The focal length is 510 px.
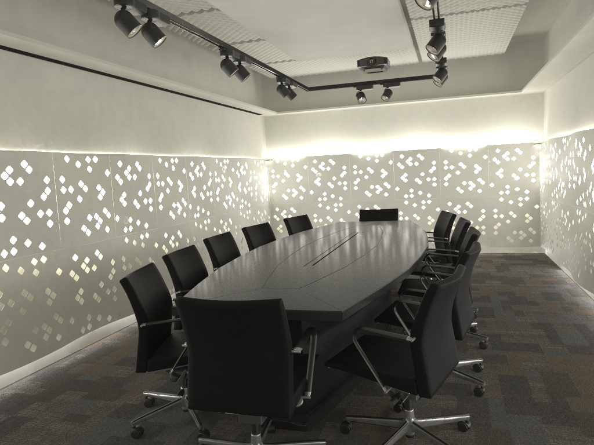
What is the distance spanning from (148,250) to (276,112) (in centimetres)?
361

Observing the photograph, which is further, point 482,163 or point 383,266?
point 482,163

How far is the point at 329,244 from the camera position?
376cm

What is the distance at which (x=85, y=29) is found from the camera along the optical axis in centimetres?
384

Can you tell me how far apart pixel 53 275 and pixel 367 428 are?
7.48 ft

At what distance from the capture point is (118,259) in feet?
13.3

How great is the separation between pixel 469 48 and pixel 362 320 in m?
4.20

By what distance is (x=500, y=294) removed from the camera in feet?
15.3

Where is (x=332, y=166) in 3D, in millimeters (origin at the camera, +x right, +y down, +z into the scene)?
(493, -773, 7105)

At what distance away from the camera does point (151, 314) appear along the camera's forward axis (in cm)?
245

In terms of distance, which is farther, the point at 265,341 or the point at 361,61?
the point at 361,61

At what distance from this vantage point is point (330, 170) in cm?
712

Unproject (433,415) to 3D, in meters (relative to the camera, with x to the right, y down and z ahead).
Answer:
(0.65, 0.92, 2.46)

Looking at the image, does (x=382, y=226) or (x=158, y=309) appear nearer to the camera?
(x=158, y=309)

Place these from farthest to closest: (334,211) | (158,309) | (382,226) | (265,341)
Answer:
(334,211) → (382,226) → (158,309) → (265,341)

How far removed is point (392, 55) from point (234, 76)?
196 cm

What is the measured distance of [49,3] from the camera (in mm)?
3500

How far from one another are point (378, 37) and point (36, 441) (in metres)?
3.32

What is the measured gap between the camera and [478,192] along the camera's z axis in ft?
21.6

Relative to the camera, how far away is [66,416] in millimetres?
2650

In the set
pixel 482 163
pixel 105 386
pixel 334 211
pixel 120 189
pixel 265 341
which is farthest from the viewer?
pixel 334 211

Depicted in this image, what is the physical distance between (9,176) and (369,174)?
477 centimetres

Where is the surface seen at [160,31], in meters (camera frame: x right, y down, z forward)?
(-0.71, -0.99, 2.66)
